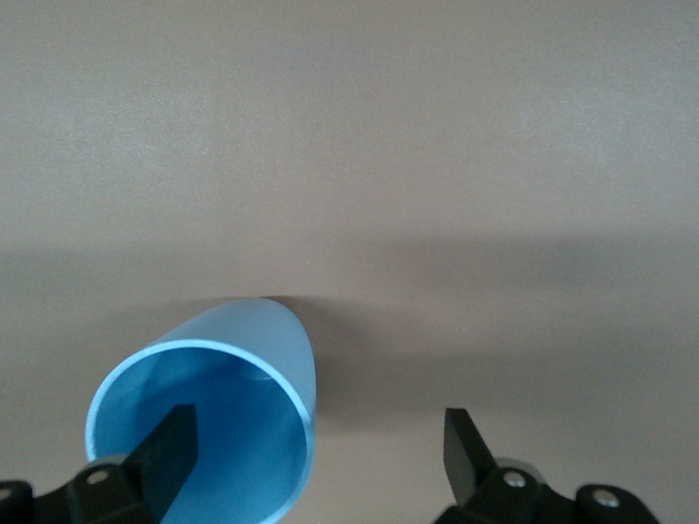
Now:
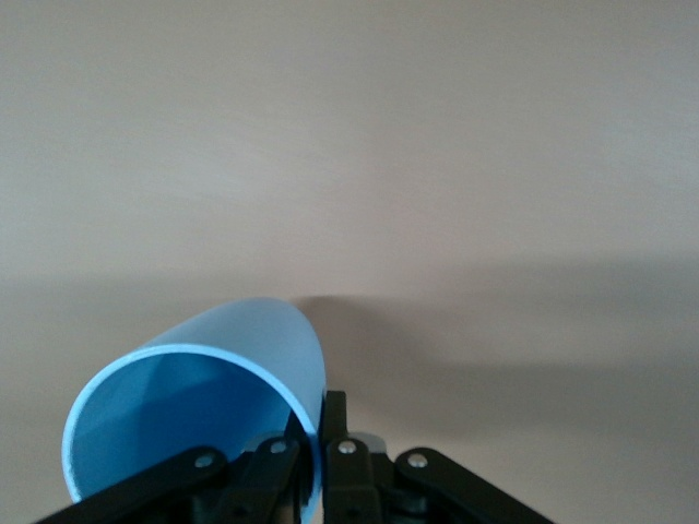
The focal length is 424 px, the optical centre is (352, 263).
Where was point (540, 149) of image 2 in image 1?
[378, 92]
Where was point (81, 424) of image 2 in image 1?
moved
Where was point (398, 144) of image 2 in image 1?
[232, 81]
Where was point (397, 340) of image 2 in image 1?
[238, 291]
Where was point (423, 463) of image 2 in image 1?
on the gripper
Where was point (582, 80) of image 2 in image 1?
[419, 22]
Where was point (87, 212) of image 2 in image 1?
out of view
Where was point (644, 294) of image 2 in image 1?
[477, 243]
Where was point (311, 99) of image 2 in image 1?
[135, 24]
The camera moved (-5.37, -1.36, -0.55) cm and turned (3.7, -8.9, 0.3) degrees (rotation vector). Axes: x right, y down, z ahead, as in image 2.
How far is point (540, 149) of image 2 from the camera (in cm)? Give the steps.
Same point in image 1: (378, 92)
Lens distortion: small
Corrected for the turn = (378, 92) rotated by (-3.7, 8.9, -0.3) degrees = (443, 120)
Shift in x = 443 - 540 = -97 px
Pixels from centre = 443 - 352 = 91 px
Depth = (focal length * move right - pixels from centre * move ahead) / shift = (424 * (-5.37) - 91 * (-0.55)) / (-97) = (-2276.88 - (-50.05)) / (-97) = -2226.83 / (-97) = 23.0 cm
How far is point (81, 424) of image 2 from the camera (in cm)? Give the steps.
Same point in image 1: it moved, so can't triangulate
Estimated depth: about 13.2 cm
